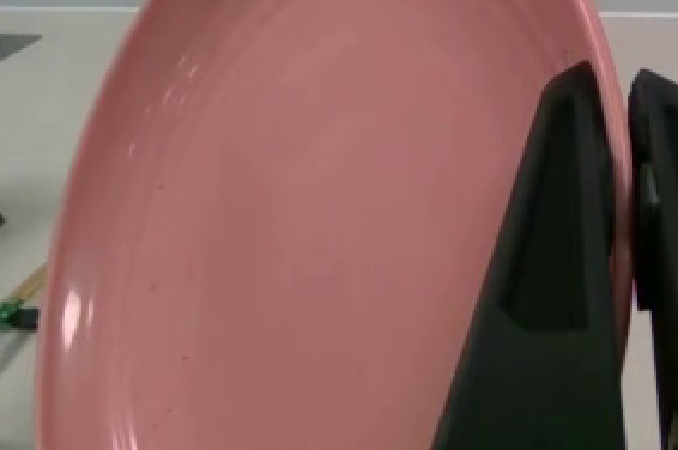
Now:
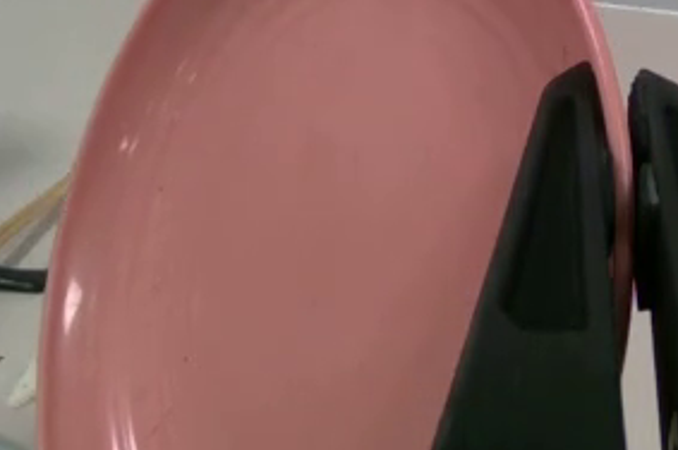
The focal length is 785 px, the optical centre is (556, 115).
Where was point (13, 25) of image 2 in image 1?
[29, 87]
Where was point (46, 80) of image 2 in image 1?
[65, 135]
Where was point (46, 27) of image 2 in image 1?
[61, 86]
